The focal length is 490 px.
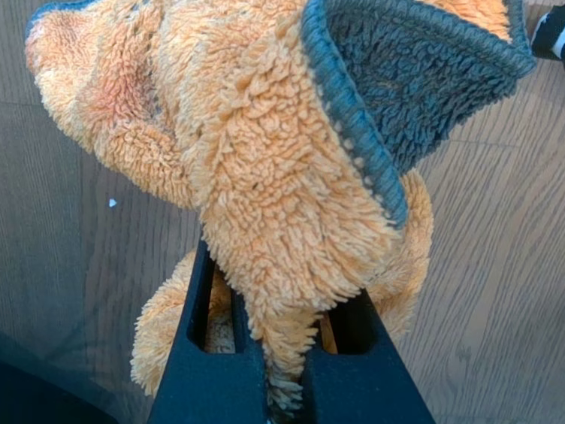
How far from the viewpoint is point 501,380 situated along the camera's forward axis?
543 mm

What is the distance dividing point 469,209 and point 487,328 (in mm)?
138

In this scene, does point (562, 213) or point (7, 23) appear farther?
point (562, 213)

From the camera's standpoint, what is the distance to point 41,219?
0.417 meters

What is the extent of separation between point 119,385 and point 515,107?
46.3 cm

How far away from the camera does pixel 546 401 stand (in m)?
0.561

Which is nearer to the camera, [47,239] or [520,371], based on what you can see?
[47,239]

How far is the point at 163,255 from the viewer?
44.2 centimetres

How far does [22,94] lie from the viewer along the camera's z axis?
1.226 ft

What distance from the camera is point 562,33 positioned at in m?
0.347

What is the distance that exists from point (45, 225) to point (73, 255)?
0.124 ft

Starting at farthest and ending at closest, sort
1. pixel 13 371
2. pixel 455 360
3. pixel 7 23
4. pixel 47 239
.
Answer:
pixel 455 360, pixel 13 371, pixel 47 239, pixel 7 23

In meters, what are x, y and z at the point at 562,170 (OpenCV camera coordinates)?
(0.243, -0.036, 0.452)

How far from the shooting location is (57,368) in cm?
48.3

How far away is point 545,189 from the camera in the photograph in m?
0.457

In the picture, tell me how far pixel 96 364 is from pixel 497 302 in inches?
16.22

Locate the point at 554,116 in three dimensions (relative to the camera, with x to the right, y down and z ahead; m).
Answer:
(0.225, -0.079, 0.432)

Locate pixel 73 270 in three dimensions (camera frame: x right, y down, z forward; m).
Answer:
(-0.200, 0.055, 0.440)

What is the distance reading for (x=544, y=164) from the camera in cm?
44.8

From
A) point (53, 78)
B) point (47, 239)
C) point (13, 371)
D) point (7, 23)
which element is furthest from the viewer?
point (13, 371)

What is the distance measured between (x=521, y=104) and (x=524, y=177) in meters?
0.066

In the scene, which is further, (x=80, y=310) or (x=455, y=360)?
(x=455, y=360)

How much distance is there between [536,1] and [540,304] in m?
0.284
